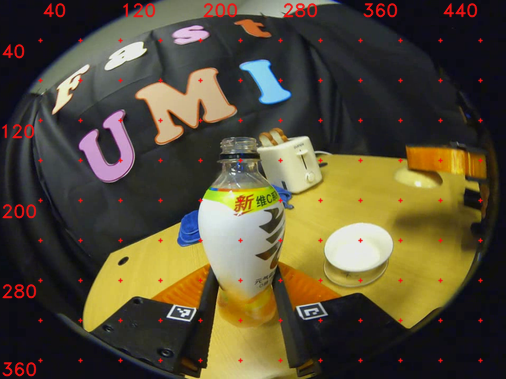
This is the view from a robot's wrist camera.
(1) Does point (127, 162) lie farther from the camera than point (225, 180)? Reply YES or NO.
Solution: YES
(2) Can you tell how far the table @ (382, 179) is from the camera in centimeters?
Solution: 37.2 cm
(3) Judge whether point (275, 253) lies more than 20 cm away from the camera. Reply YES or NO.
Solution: NO
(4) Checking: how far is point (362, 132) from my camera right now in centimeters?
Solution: 70.0 cm
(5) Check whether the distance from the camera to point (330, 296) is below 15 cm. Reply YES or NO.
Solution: YES
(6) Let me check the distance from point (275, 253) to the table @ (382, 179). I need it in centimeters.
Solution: 45.1 cm
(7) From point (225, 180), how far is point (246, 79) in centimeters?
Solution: 76.2 cm
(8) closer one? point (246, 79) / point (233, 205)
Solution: point (233, 205)
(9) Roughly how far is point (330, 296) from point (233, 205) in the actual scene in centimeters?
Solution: 8.7 cm
